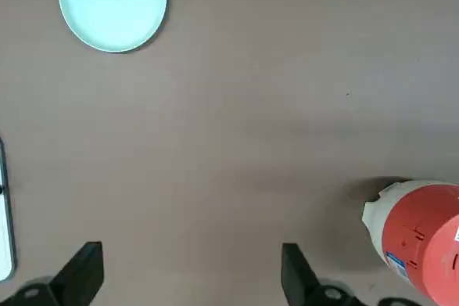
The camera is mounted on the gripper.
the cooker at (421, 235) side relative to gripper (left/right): right
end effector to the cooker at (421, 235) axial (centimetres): 26.8
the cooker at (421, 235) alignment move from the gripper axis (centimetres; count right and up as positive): 30.6, -10.7
